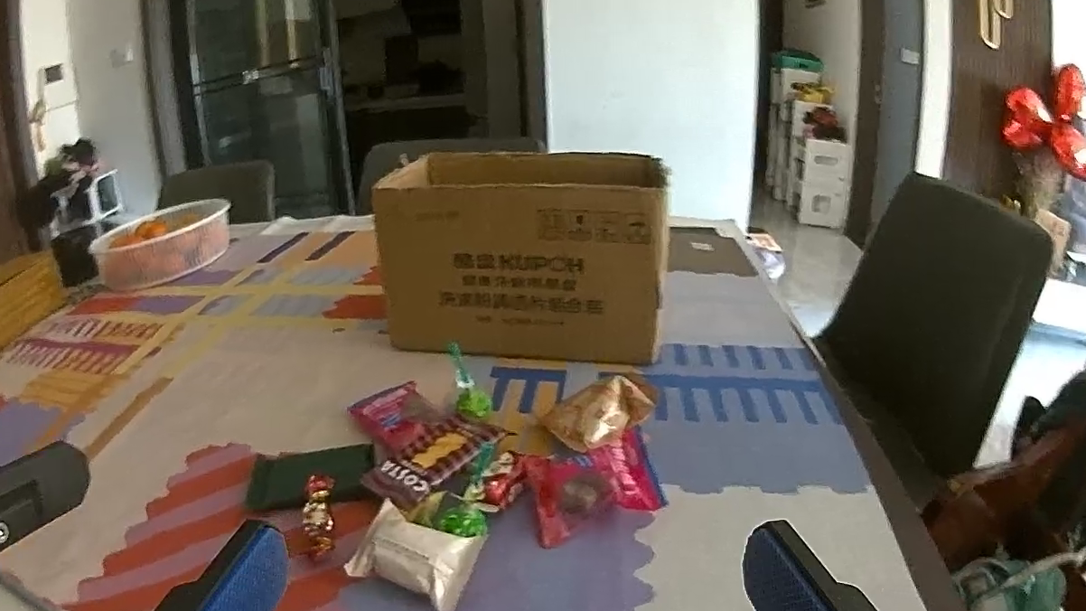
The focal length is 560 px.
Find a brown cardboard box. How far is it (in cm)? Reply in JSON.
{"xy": [530, 255], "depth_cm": 42.0}
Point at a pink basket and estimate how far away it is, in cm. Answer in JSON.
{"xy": [163, 259], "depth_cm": 70.3}
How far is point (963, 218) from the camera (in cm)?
59.8
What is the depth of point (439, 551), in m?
0.27
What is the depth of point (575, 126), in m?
1.50
